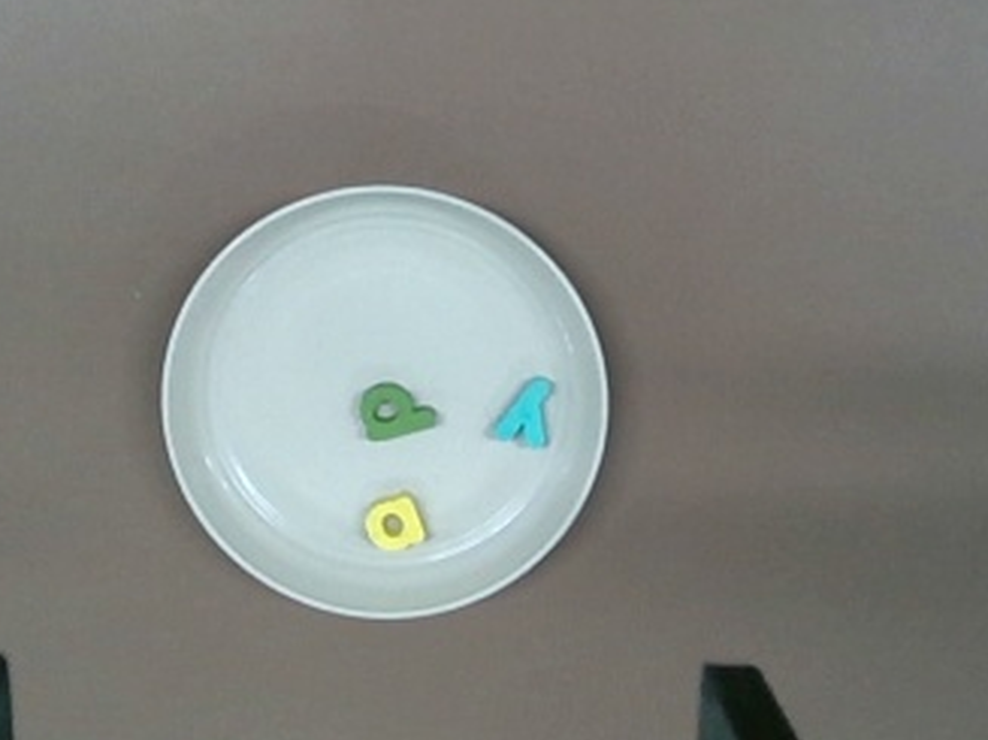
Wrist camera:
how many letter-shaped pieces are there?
three letter pieces
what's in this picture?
a round pale plate on a brownish surface holds green, blue and yellow letter-shaped pieces, with dark gripper tips at the bottom edge.
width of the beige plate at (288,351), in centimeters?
20.0 cm.
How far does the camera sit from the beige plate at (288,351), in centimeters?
53.6 cm.
